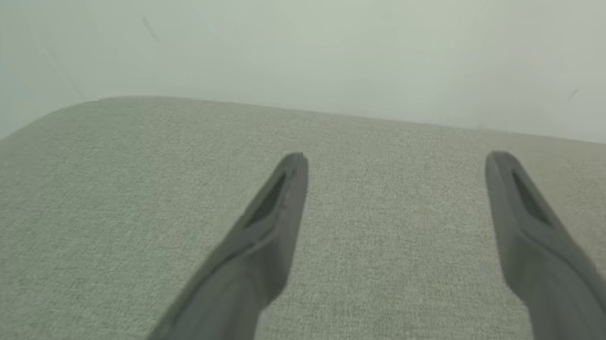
how much behind the surface at (515, 329) is the surface at (483, 8)
a: 31.3 centimeters
b: 19.9 centimeters
Answer: a: 31.3 centimeters
Which is further off, the surface at (73, 83) or the surface at (409, 11)?
a: the surface at (73, 83)
b: the surface at (409, 11)
Answer: a: the surface at (73, 83)
Let me know the depth of the surface at (278, 125).
a: 18.0 centimeters
b: 27.7 centimeters
c: 42.7 centimeters
Answer: c: 42.7 centimeters
Guess how far the surface at (479, 126) is from the lens.
a: 42.4 centimeters
b: 61.0 centimeters
Answer: b: 61.0 centimeters
How much distance separates the camera from the surface at (65, 77)?
a: 16.9 centimeters
b: 69.2 centimeters
c: 34.2 centimeters
d: 140.0 centimeters
Answer: b: 69.2 centimeters
Using depth, how far is the surface at (479, 126) from the surface at (73, 83)?
a: 205.3 centimeters
b: 89.0 centimeters
c: 135.2 centimeters
d: 58.6 centimeters
Answer: d: 58.6 centimeters
